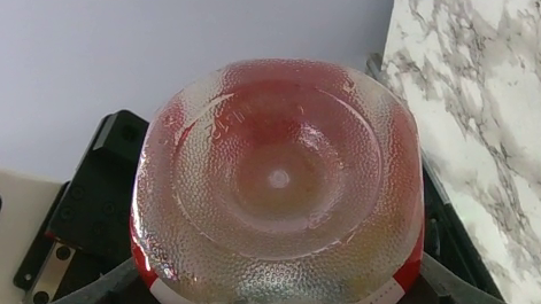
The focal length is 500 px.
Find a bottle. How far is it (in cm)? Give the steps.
Pixel: (278, 193)
Opposite edges: (159, 111), (402, 293)
Span in pixels = √((402 - 159)² + (293 - 111)²) = 304 px
Real span ≈ 6.9 cm
Depth = focal length × real span / span in pixels = 500 × 6.9 / 304 = 11.3 cm
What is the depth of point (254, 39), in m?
0.643
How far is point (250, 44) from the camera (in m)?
0.648
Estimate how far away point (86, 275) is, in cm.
21.3
